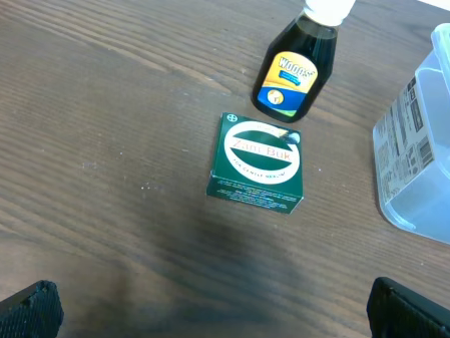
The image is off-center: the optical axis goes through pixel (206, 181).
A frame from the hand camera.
Q: To reach the dark white-capped bottle, what x, y, z offset in m should be added to the fingertip position? Axes are the camera's: x right, y up, z forward.
A: 0.068, 0.113, 0.164
